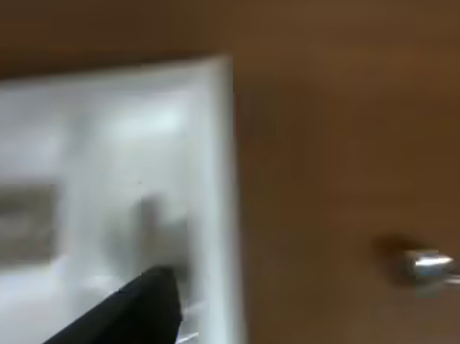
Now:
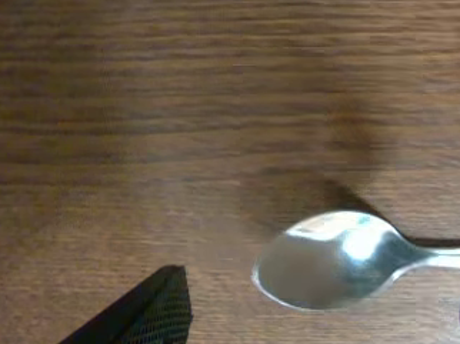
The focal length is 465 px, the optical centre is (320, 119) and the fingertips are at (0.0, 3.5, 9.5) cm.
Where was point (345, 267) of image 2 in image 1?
[415, 273]
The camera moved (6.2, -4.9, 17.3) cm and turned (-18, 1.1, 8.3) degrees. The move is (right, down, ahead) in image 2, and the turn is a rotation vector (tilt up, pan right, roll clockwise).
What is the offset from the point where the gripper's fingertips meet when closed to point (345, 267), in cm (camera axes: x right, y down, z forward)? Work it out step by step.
Same point in image 1: (415, 273)
Lens distortion: small
Without the rotation = (415, 273) rotated by (18, -1.1, -8.3) degrees = (411, 108)
Disparity in y = 108 − 267 = -159 px
Pixels from centre = 108 − 119 = -11 px
Depth = (focal length × move down − pixels from centre × move ahead) / disparity = (465 × (-4.9) − (-11) × 17.3) / (-159) = (-2278.5 − (-190.3)) / (-159) = -2088.2 / (-159) = 13.1 cm
Right of the camera = (x − centre x) × depth / focal length = (345 − 320) × 13.1 / 465 = 0.7 cm
Down from the camera = (y − centre y) × depth / focal length = (267 − 119) × 13.1 / 465 = 4.2 cm
Offset = (right, down, depth) − fingertips = (0.7, 4.2, 13.1) − (0.0, 3.5, 9.5) = (0.7, 0.7, 3.6) cm
Is that point where the fingertips would close? no
